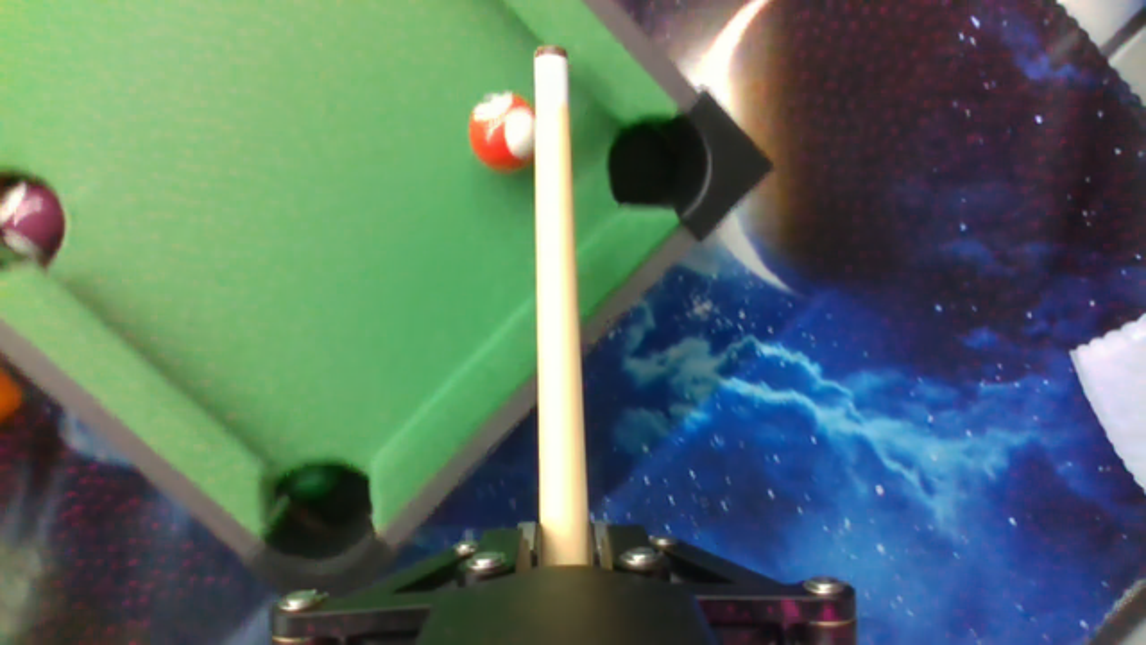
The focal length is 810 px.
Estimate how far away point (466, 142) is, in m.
0.292
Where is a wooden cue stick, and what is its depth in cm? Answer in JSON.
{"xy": [563, 486], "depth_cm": 16.4}
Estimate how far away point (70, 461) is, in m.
0.337
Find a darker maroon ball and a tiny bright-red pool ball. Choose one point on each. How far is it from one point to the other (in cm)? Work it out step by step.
Darker maroon ball: pixel (29, 203), depth ≈ 28.0 cm
Tiny bright-red pool ball: pixel (498, 117), depth ≈ 27.1 cm
Gap across the image ≈ 16.5 cm
Depth gap = 28.0 − 27.1 = 0.9 cm
Straight-line distance = √(gap across the image² + depth gap²) = √(16.5² + 0.9²) = 16.5 cm
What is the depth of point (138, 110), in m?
0.279
